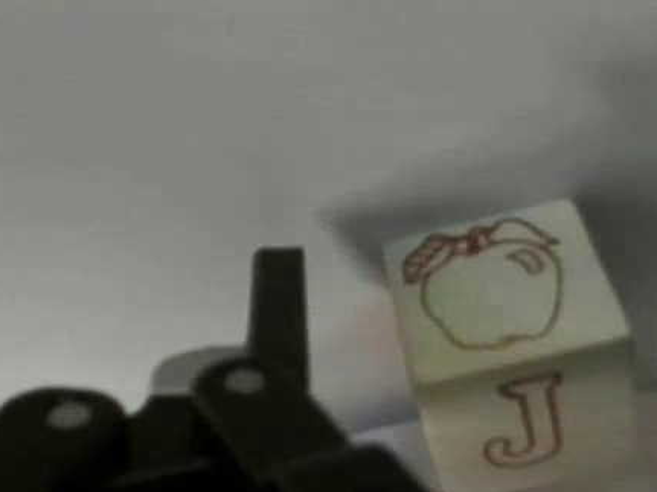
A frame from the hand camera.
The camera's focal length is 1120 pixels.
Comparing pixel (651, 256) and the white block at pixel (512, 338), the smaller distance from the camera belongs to the white block at pixel (512, 338).
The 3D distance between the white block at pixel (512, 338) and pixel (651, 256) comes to 40 mm.
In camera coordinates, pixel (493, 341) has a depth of 154 mm.
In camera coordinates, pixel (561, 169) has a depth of 167 mm.
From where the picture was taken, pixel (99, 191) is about 160 mm away.
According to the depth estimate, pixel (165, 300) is 177 mm from the camera.
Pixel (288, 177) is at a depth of 162 mm.
